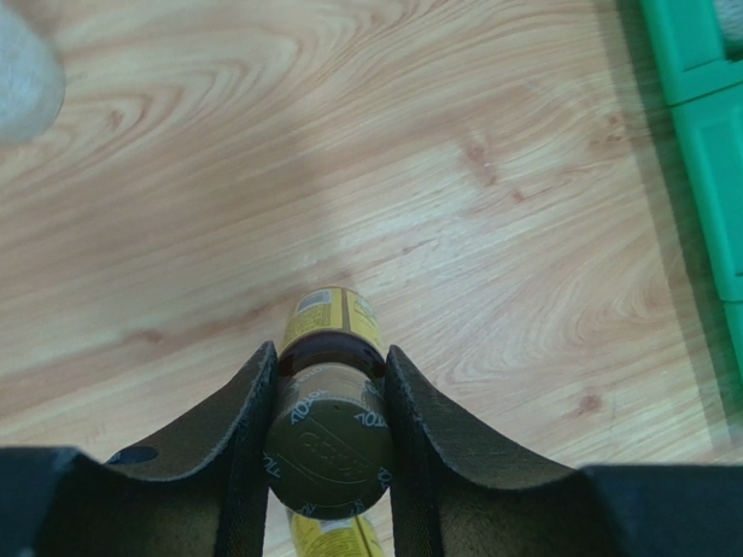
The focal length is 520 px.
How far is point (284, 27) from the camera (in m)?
0.28
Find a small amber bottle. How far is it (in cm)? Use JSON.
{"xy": [329, 439], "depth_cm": 10.9}
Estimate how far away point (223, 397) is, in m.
0.10
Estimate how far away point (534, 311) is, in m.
0.32
